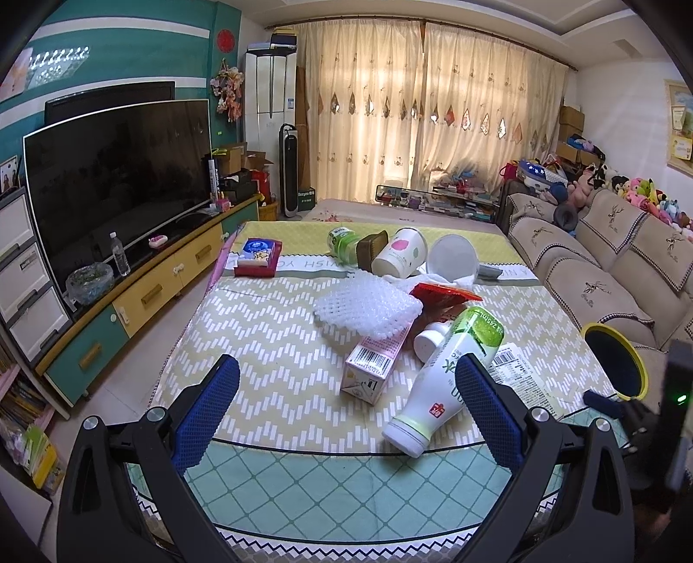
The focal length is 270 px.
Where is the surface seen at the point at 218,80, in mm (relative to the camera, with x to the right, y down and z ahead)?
(-1097, -1803, 1621)

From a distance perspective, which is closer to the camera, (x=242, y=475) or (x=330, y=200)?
(x=242, y=475)

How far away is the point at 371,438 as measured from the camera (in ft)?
0.70

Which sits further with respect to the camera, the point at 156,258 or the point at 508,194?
the point at 508,194

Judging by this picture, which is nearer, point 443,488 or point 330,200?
point 443,488

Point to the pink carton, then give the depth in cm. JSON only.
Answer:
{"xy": [373, 368], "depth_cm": 22.3}

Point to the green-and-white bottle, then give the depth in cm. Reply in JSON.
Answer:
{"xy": [442, 381], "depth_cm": 19.9}

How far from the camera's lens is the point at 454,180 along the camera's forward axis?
100.11 inches

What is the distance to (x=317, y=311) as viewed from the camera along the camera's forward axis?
333 millimetres

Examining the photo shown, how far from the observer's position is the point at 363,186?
280.6 centimetres

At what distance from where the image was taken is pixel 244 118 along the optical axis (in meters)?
2.03

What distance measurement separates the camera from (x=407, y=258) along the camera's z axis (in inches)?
15.33

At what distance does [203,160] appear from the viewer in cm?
165.9

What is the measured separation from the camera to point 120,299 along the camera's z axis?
3.166ft

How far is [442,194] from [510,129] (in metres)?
1.13

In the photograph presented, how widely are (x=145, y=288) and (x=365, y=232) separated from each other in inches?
49.45

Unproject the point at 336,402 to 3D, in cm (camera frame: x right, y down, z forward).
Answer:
(-0.7, 11.4, 24.3)

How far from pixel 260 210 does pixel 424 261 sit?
204.0 cm

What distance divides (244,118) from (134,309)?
196.2cm
